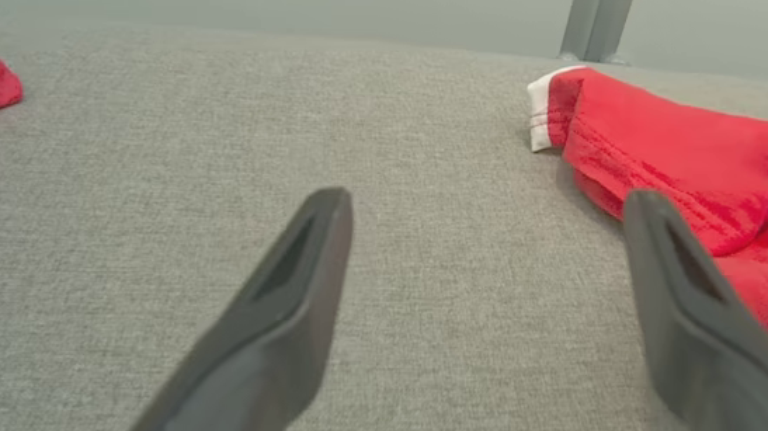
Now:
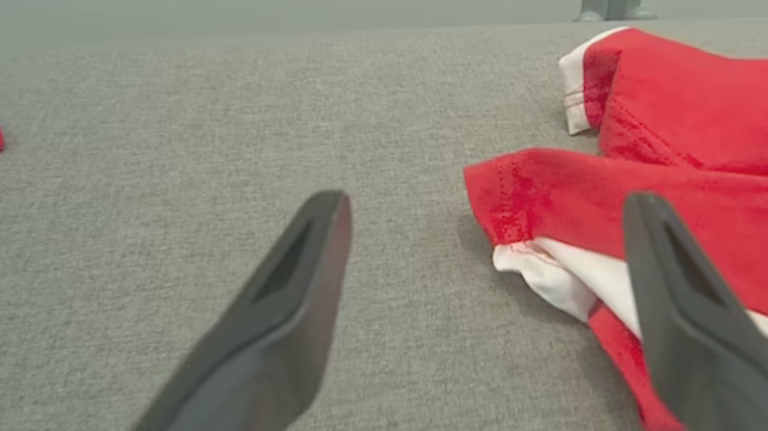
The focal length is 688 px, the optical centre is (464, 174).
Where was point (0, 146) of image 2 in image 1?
[19, 97]
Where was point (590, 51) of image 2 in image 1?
[556, 79]
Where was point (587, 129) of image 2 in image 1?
[548, 147]
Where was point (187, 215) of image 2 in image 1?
[184, 176]
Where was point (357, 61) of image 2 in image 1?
[348, 66]
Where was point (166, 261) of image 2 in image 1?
[162, 212]
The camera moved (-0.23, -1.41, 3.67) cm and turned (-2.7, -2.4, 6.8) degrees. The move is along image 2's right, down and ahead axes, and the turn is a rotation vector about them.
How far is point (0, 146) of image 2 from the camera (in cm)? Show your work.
Match in image 1: (19, 97)
Lens distortion: small
Corrected for the turn = (19, 97) rotated by (2.7, 2.4, -6.8) degrees = (49, 117)
Disparity in x = 49 - 0 = 49 px
Pixels from centre = 49 - 464 = -415 px
Depth = (focal length × move right - pixels from centre × move ahead) / disparity = (688 × (-0.23) - (-415) × 3.67) / 49 = (-158.24 - (-1523.05)) / 49 = 1364.81 / 49 = 27.9 cm
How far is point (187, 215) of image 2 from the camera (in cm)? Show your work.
Match in image 1: (184, 176)
Lens distortion: small
Corrected for the turn = (184, 176) rotated by (2.7, 2.4, -6.8) degrees = (217, 175)
Disparity in y = 175 - 215 = -40 px
Pixels from centre = 175 - 174 = 1 px
Depth = (focal length × move down - pixels from centre × move ahead) / disparity = (688 × (-1.41) - 1 × 3.67) / (-40) = (-970.08 - 3.67) / (-40) = -973.75 / (-40) = 24.3 cm
